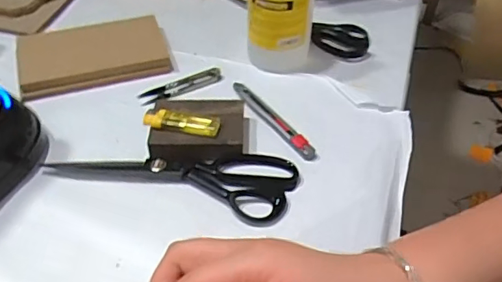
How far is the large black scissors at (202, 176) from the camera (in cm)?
51.4
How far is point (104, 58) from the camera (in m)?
0.63
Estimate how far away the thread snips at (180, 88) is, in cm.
60.8
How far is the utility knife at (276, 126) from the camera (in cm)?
56.7
